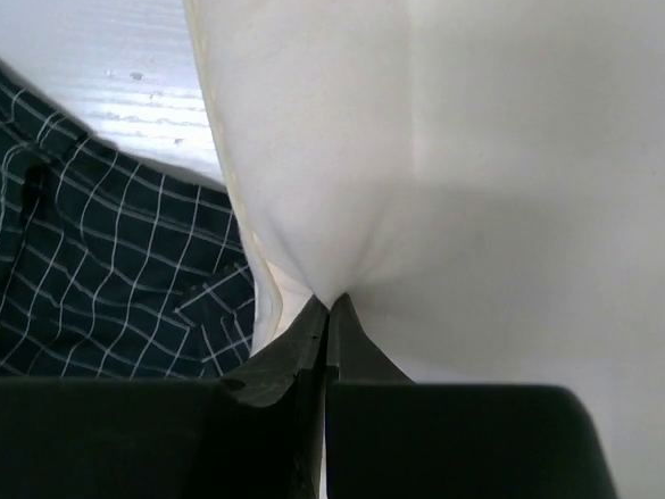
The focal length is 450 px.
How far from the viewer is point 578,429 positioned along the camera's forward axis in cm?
3.1

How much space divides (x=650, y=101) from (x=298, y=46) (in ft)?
0.48

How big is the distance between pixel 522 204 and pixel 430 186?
41 millimetres

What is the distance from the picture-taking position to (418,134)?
0.625 feet

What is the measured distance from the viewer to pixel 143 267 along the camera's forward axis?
22.6cm

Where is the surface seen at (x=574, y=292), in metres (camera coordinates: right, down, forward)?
(0.111, 0.020, 0.200)

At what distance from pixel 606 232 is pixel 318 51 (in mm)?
147

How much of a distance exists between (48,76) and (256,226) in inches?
4.54

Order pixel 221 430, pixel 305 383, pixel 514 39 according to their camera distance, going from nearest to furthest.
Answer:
pixel 221 430
pixel 305 383
pixel 514 39

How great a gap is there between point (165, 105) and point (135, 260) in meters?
0.08

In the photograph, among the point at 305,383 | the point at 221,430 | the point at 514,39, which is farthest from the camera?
the point at 514,39

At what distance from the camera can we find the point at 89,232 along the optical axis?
0.22m

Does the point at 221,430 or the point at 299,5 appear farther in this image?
the point at 299,5

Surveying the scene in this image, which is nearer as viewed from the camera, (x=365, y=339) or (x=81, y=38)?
(x=365, y=339)

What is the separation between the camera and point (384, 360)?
0.291 feet

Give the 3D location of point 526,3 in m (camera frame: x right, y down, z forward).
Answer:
(0.076, -0.096, 0.169)

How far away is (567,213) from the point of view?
0.19 m

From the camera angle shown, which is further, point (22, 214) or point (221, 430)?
point (22, 214)

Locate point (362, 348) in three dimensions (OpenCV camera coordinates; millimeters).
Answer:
(6, 21, 95)

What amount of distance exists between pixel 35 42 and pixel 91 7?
30 mm

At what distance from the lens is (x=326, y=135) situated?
18.9cm

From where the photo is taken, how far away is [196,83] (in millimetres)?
198

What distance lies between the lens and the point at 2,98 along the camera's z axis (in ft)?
0.68
